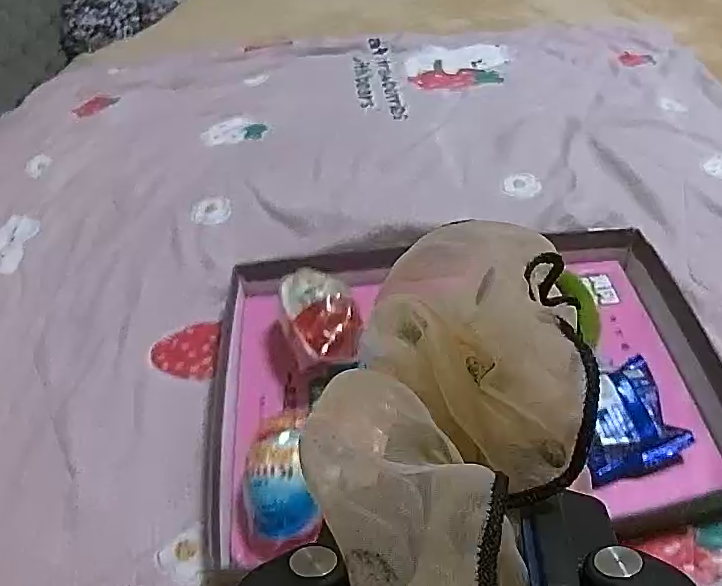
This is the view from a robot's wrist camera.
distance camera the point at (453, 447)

I'd estimate 0.094 m.

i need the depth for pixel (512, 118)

0.620 m or so.

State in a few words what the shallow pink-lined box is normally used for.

Holding small items

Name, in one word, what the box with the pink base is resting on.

Cloth

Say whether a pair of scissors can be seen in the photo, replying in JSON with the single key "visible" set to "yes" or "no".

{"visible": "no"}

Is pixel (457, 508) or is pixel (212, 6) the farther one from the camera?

Pixel (212, 6), I'd say.

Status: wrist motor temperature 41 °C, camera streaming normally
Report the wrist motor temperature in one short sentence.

The wrist motor temperature is 41 °C.

